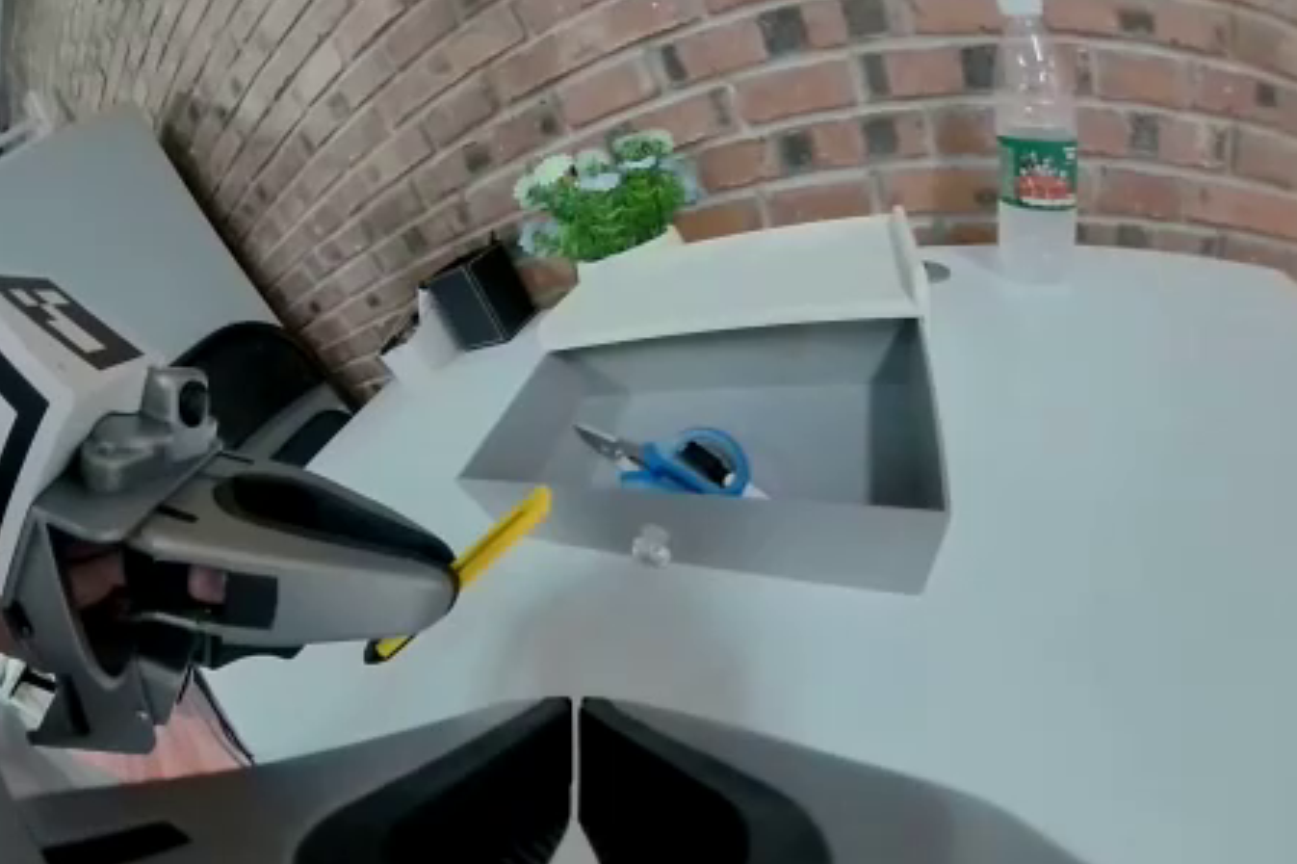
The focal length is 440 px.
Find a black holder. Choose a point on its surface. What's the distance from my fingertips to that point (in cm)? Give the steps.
Where the fingertips would meet: at (559, 697), depth ≈ 10.7 cm
Black holder: at (480, 296), depth ≈ 52.2 cm
Ahead = object depth − fingertip depth = 52.2 − 10.7 = 41.5 cm
Right of the fingertips ≈ -12.8 cm
Down from the fingertips ≈ -30.3 cm
Straight-line distance = √(ahead² + right² + down²) = √(41.5² + (-12.8)² + (-30.3)²) = 53.0 cm
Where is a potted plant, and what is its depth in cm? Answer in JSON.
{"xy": [596, 203], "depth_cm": 36.1}
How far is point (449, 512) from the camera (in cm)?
33.4
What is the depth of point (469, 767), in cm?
6.9
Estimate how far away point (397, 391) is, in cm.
62.6
